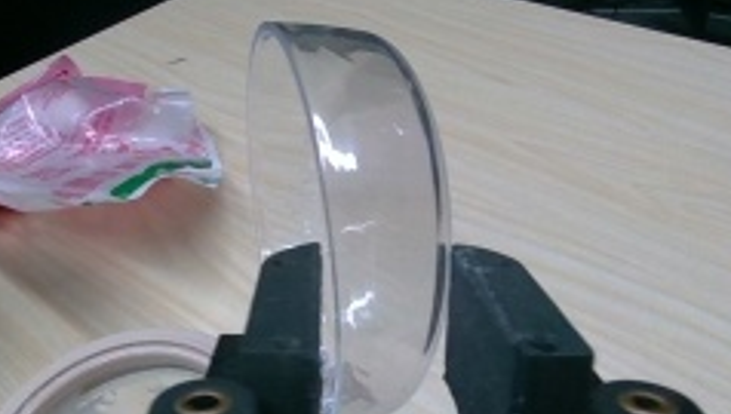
1. is the point at [170, 26] more distant from the lens than the point at [695, 320]
Yep
2. is the point at [219, 228] more distant from the lens than the point at [625, 50]
Nope
3. is the point at [26, 1] more distant from the lens than the point at [130, 394]
Yep
4. At what distance from the camera does the point at [508, 133] appear (mm)? Tell me briefly.
The camera is separated from the point at [508, 133] by 403 millimeters.
5. Give me the direct distance from the point at [625, 50] to the point at [219, 228]. Report lengths in mm. Tell me briefly.
Between the point at [625, 50] and the point at [219, 228], the distance is 300 millimeters.
6. What is the distance between the point at [26, 1] and the point at [508, 133], measured point to point (mm)? Tell me briefly.
The point at [26, 1] and the point at [508, 133] sit about 1032 millimeters from each other.
